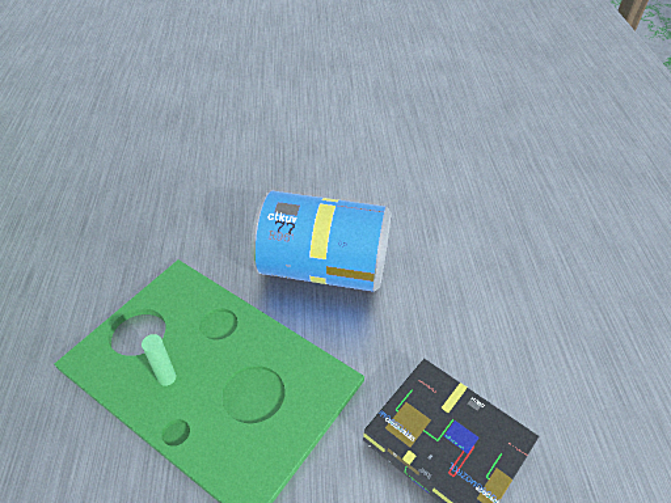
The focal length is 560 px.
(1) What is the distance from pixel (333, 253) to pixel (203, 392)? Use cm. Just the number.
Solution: 14.7
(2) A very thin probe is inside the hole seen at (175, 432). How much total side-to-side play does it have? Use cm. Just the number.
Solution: 2.0
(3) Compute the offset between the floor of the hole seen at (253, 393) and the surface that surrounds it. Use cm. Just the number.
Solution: 0.4
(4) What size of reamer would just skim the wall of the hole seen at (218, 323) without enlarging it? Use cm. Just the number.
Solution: 3.1
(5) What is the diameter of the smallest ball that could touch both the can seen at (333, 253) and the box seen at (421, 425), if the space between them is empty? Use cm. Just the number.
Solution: 7.2
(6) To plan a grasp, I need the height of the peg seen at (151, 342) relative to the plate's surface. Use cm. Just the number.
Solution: 5.0
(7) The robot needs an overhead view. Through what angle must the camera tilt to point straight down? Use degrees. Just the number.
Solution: 41
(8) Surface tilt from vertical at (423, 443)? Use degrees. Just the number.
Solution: 90
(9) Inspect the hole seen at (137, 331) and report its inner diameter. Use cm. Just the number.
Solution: 4.6
